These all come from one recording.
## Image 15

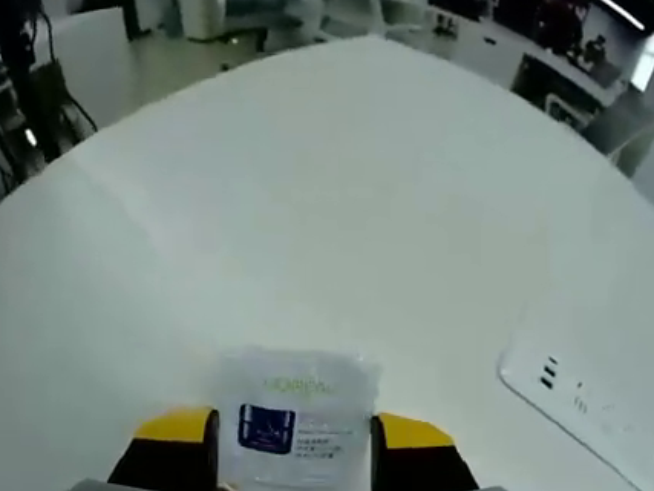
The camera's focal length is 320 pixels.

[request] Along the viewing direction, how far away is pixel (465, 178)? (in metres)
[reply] About 0.30 m from the camera.
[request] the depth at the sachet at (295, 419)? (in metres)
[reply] 0.11 m or so.
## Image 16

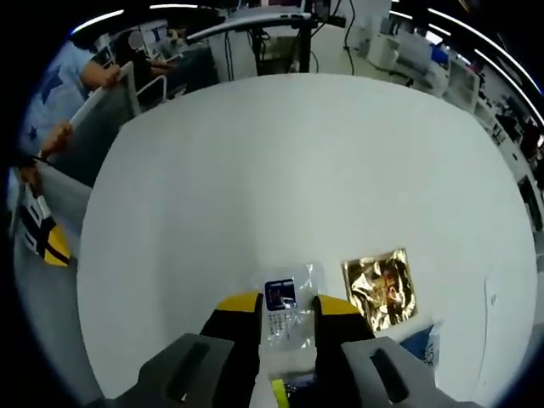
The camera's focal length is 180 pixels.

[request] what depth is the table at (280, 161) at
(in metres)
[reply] I'd say 0.17 m.
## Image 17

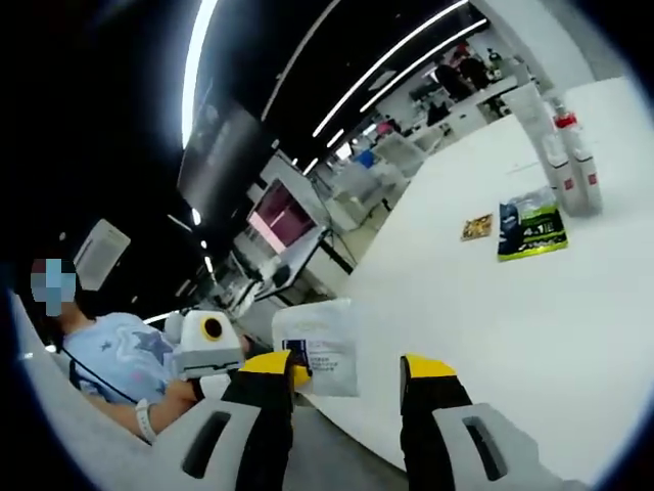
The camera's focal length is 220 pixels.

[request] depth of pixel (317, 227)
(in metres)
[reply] That's 0.71 m.
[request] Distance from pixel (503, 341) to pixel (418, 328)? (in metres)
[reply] Around 0.14 m, point to point.
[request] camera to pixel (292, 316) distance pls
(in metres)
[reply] 0.14 m or so.
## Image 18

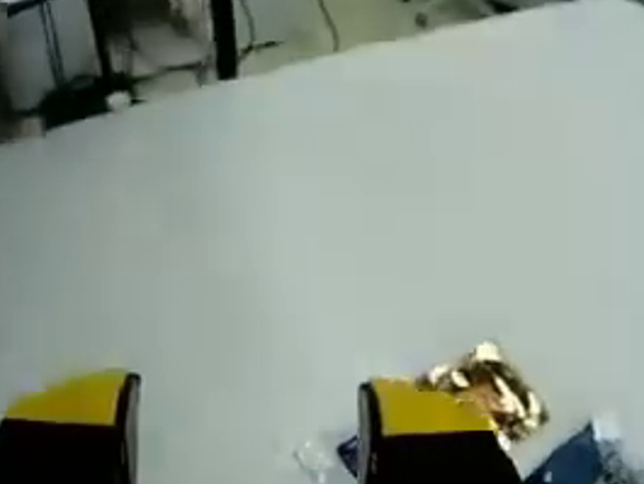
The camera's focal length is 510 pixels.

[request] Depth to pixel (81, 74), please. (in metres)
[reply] Looks like 1.60 m.
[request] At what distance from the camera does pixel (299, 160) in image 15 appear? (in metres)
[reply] Looks like 0.28 m.
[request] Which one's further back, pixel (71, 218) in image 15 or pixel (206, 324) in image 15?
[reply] Pixel (71, 218) in image 15 is deeper.
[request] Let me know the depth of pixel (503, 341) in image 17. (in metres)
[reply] Close to 0.17 m.
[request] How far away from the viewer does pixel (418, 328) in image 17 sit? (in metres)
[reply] It's roughly 0.29 m from the lens.
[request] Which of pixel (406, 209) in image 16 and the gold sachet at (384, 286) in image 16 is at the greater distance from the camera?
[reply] pixel (406, 209) in image 16
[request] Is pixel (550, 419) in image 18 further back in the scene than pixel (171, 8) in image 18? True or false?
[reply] False.
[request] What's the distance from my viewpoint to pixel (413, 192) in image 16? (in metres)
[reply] The depth is 0.16 m.
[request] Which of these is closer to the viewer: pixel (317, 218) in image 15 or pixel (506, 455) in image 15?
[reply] Pixel (506, 455) in image 15, it seems.
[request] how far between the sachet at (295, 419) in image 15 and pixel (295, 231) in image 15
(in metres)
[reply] 0.14 m or so.
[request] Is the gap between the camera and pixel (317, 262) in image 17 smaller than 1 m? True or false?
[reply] False.
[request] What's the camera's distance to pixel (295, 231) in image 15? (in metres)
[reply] Approximately 0.23 m.
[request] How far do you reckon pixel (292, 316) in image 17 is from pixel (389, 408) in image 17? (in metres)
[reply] Close to 0.19 m.
